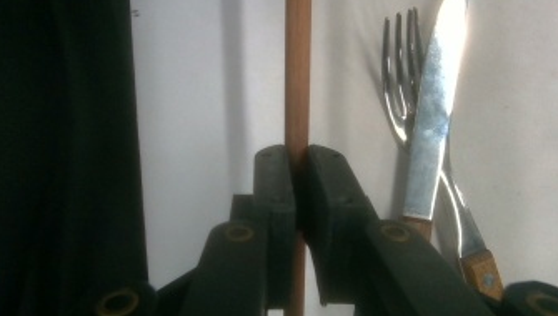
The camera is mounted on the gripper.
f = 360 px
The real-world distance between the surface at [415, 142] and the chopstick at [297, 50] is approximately 0.09 meters.
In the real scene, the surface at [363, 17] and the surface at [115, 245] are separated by 0.17 meters, point to point.
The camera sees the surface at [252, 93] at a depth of 0.15 meters.
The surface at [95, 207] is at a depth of 0.19 meters.
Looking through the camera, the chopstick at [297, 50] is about 0.09 meters away.
